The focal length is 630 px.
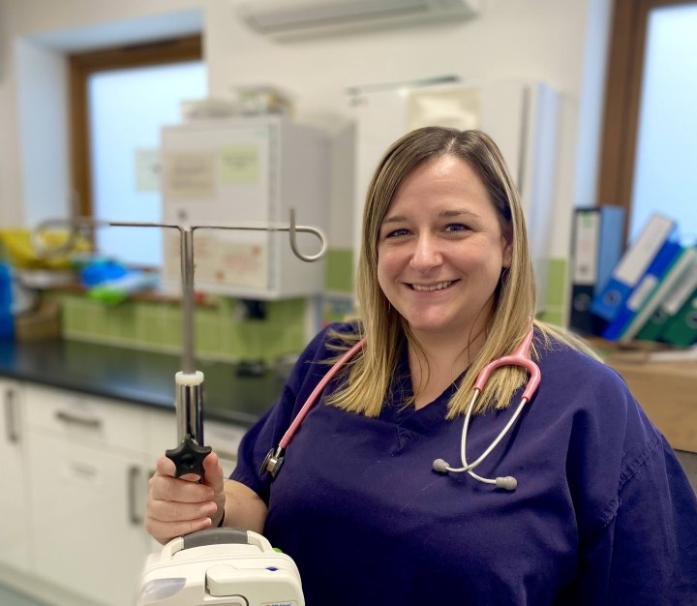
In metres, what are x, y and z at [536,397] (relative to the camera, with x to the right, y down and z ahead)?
(0.27, 0.13, 0.90)

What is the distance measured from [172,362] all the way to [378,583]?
70.2 inches

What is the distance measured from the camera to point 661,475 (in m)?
0.85

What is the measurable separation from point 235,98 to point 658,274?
152cm

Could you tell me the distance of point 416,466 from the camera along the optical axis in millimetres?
910

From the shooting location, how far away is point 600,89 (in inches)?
80.0

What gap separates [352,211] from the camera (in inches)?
88.1

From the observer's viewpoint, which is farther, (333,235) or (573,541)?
(333,235)

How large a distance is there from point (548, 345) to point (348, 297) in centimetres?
134

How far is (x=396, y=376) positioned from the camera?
1.05m

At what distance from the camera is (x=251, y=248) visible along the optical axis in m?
2.11

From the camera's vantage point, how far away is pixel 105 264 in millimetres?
2941

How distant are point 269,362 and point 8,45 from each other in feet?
6.82

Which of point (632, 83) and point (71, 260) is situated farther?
point (71, 260)

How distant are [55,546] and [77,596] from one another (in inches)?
7.7

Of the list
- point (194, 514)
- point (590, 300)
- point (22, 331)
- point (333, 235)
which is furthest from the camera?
point (22, 331)

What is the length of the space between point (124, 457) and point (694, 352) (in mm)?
1724

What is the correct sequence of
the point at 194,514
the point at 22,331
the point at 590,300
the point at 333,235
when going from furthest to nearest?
the point at 22,331, the point at 333,235, the point at 590,300, the point at 194,514

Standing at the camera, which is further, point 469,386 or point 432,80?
point 432,80

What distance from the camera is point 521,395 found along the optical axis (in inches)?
35.7

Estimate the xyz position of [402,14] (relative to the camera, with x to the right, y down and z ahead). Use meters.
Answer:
(0.17, -0.91, 1.99)

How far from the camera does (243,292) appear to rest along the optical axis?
2150mm

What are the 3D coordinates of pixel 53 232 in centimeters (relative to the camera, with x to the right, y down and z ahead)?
(-144, -34, 310)
